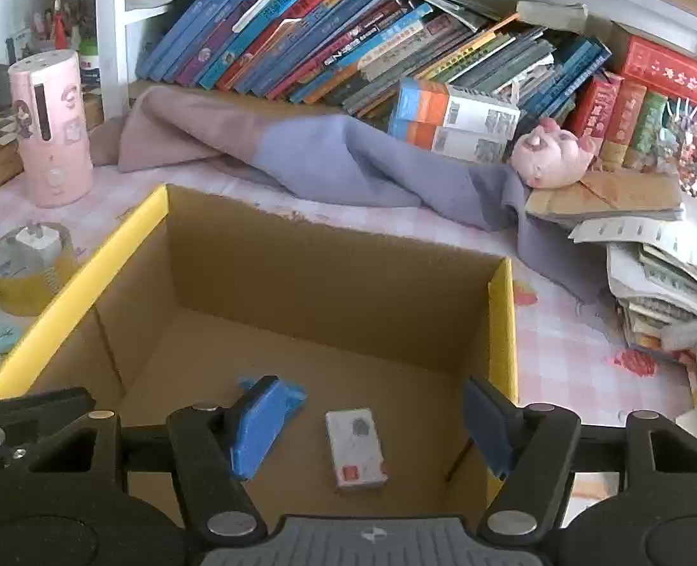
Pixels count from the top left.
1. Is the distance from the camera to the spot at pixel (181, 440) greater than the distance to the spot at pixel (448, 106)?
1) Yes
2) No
2)
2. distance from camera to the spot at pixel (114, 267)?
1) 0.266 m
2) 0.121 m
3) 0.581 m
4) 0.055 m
1)
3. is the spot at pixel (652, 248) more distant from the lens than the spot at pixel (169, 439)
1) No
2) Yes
2)
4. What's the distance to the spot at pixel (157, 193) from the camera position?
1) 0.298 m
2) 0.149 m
1)
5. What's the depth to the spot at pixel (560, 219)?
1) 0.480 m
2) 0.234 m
1)
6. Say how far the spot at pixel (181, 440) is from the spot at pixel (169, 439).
0.004 m
